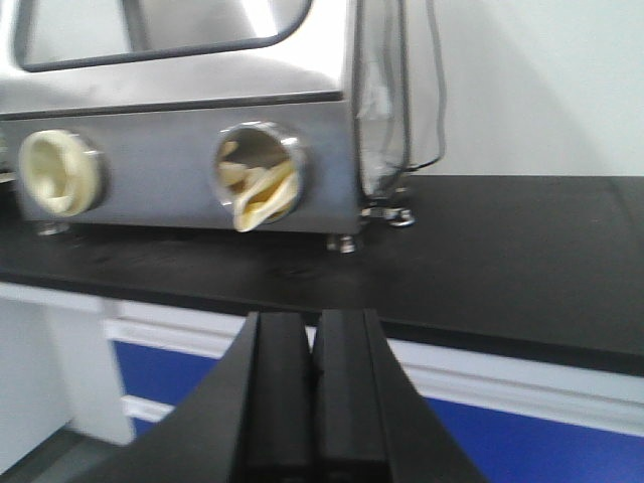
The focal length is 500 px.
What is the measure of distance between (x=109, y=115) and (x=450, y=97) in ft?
2.387

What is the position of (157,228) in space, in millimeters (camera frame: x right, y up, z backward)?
(-285, -18, -923)

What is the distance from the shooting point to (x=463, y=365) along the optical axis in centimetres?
51.9

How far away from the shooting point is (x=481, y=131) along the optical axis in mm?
1128

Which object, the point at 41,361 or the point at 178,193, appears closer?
the point at 178,193

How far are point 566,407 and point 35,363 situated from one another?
1.356 m

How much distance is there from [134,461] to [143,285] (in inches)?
26.01

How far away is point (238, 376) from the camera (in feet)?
0.304

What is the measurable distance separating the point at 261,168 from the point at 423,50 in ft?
1.930

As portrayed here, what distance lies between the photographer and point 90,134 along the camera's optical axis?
0.835 m

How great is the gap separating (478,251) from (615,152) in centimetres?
55.2

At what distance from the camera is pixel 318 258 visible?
0.725m

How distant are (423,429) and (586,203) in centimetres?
91.0

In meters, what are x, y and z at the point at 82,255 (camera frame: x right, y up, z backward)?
(-0.383, -0.061, -0.837)

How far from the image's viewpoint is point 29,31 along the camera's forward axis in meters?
0.918

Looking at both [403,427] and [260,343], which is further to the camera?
[260,343]

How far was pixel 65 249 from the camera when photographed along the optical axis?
876 millimetres

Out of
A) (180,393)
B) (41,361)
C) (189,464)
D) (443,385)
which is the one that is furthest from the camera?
(41,361)

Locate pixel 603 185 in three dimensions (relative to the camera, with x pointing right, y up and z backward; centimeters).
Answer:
(55.8, 6.4, -95.8)

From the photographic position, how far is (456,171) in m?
1.171

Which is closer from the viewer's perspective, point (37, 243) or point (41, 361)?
point (37, 243)

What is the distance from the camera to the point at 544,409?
1.646 feet

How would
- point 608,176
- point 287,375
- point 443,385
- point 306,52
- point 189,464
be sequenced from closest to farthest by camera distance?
point 189,464 < point 287,375 < point 443,385 < point 306,52 < point 608,176
